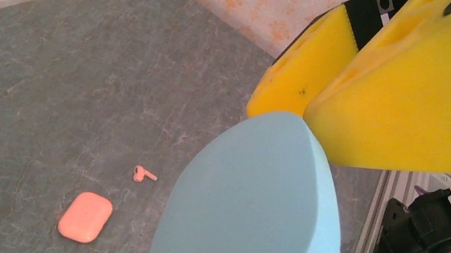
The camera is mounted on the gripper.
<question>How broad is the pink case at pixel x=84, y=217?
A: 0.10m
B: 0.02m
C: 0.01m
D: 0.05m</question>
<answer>D</answer>
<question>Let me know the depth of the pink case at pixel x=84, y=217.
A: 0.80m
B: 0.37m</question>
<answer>B</answer>
